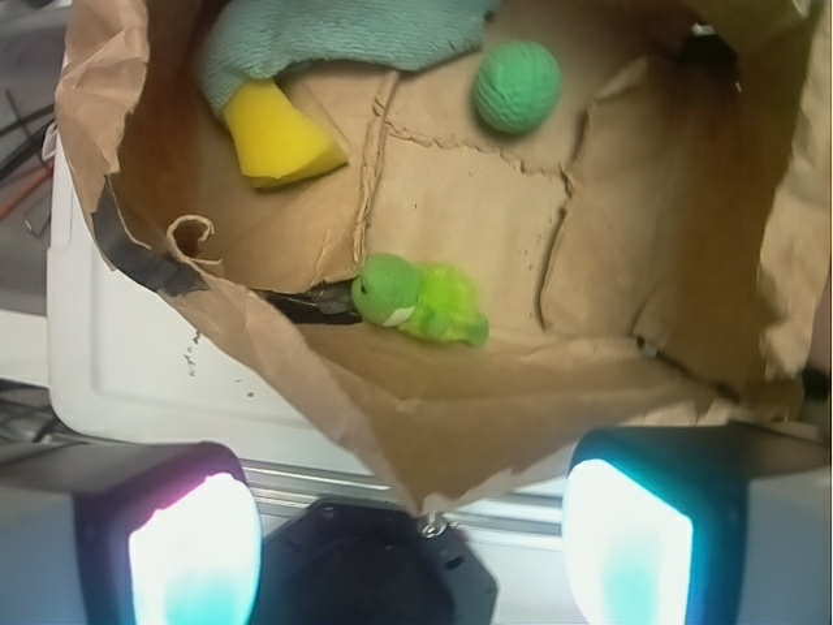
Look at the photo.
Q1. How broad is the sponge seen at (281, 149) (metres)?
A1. About 0.048 metres.

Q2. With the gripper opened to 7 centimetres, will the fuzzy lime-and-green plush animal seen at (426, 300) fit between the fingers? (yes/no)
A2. Yes.

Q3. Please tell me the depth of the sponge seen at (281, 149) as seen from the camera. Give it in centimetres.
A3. About 19.5 centimetres.

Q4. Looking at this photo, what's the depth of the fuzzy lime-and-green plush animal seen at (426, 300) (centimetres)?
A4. About 20.5 centimetres.

